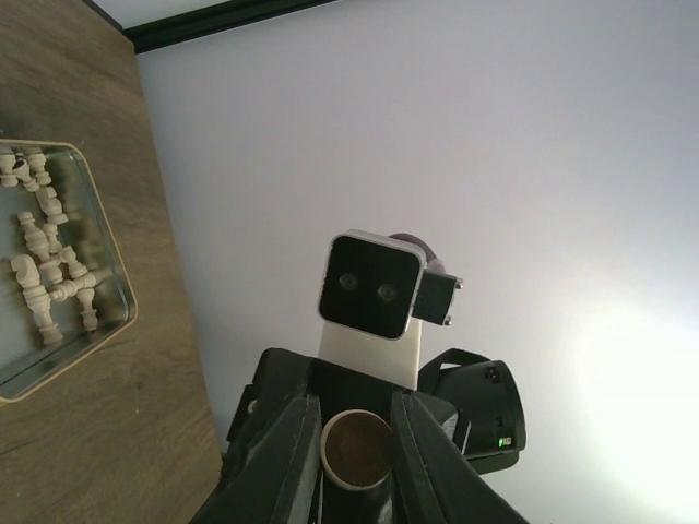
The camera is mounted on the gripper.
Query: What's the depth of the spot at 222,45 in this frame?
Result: That's 28.5 in.
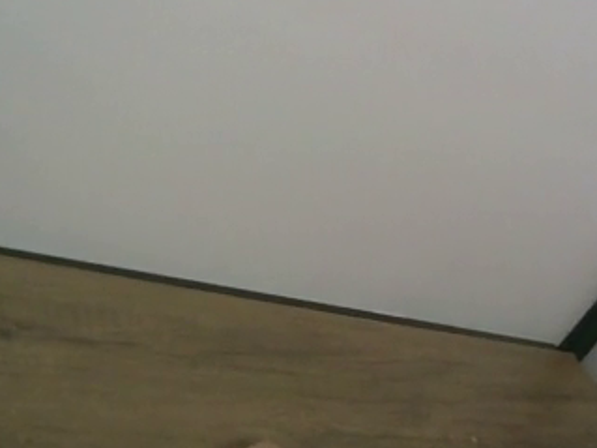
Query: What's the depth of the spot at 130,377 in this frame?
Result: That's 22.0 in.
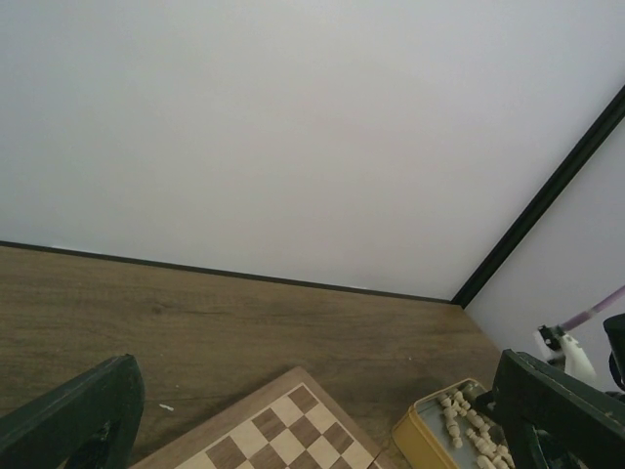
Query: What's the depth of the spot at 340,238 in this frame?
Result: That's 29.0 in.
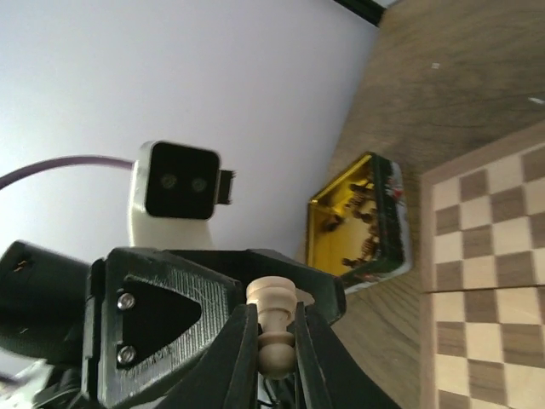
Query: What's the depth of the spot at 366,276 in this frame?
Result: That's 17.0 in.
